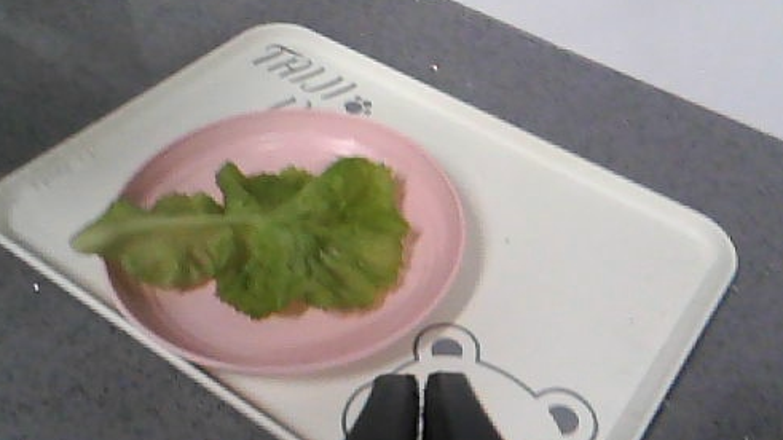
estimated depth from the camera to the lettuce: 44 cm
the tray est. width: 38 cm
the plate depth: 42 cm
